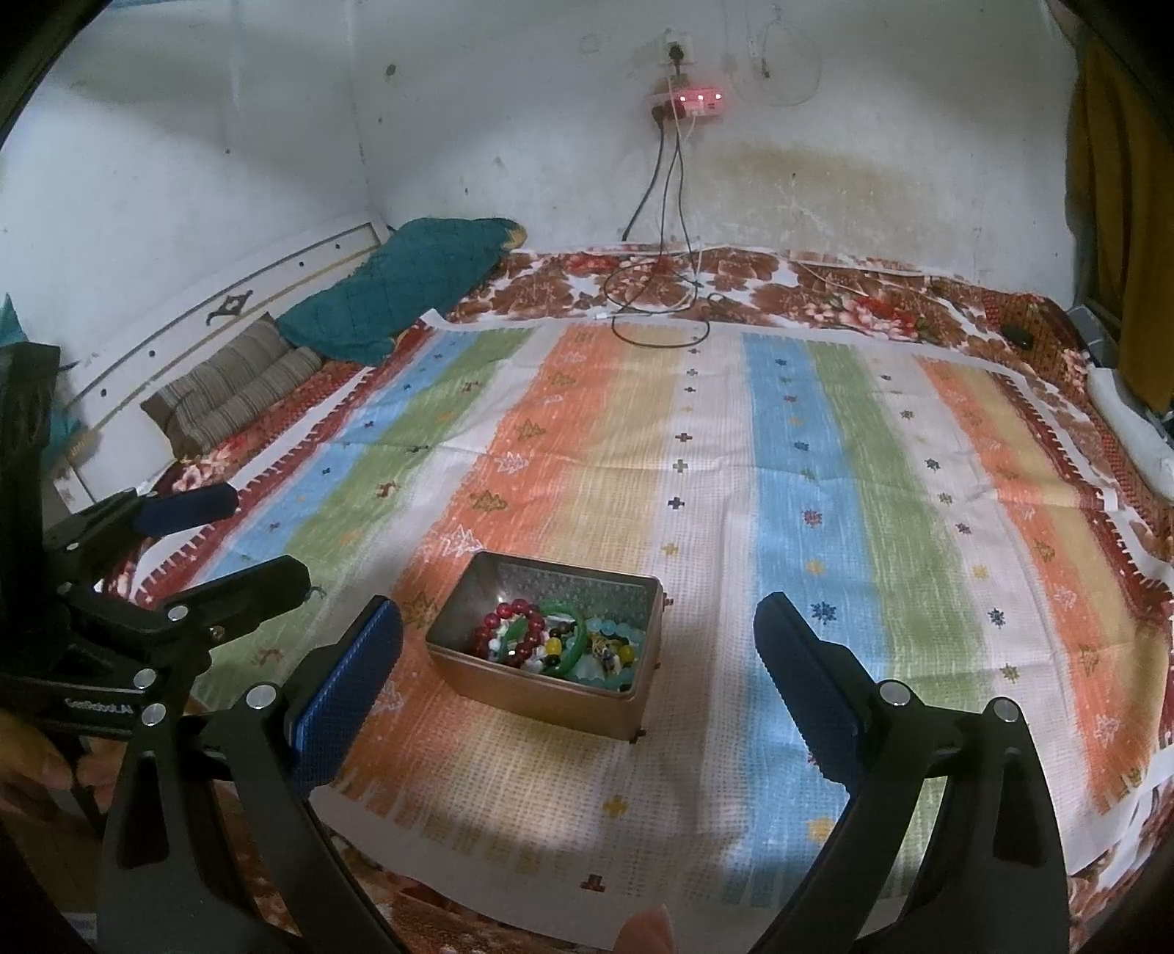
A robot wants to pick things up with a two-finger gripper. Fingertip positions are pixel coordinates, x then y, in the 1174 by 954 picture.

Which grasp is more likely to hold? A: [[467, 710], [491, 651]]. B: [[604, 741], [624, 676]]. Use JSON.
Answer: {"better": "A", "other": "off_balance"}

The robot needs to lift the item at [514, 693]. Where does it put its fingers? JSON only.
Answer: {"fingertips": [[511, 722], [525, 661]]}

